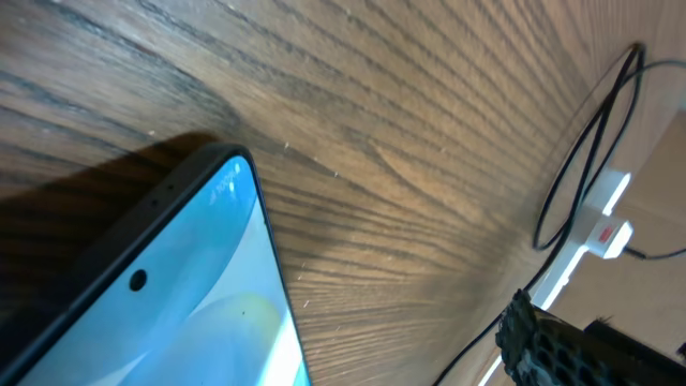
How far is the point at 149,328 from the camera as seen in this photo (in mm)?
69

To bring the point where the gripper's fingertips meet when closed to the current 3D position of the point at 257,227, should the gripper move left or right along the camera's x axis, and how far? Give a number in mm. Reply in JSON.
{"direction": "left", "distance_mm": 21}

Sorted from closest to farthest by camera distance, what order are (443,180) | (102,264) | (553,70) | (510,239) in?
(102,264) → (443,180) → (553,70) → (510,239)

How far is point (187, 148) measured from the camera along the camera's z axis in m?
0.08

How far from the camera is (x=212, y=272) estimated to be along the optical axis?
79 millimetres

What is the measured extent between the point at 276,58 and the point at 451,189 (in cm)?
12.2

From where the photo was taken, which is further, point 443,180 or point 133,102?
point 443,180

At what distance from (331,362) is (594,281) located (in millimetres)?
797

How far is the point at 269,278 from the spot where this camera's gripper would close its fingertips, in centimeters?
2.2

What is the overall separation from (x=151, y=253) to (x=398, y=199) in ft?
0.34

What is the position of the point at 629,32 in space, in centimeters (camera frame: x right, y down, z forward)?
(21.5, -12.1, 25.9)

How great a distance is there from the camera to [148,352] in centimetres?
6.9

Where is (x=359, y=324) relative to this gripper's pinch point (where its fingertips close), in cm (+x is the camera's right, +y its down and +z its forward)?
(0.9, 3.3, 8.3)

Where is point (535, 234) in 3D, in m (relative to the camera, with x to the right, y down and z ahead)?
(0.190, 0.040, 0.343)

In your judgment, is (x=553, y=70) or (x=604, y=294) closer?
(x=553, y=70)

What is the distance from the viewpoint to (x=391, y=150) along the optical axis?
0.13 metres

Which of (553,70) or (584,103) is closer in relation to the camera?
(553,70)

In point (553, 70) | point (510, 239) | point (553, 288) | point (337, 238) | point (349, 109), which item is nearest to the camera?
point (349, 109)

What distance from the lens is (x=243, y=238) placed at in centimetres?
8.4

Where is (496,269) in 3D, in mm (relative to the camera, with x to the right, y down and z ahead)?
(135, 68, 308)

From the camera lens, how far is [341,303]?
0.16 m

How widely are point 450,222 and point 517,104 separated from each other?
7.2cm

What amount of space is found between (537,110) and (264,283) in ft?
0.63

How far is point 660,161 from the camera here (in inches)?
28.21

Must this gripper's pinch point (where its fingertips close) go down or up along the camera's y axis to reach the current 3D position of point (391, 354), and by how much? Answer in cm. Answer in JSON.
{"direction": "down", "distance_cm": 7.2}

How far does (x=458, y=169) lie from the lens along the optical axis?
173 millimetres
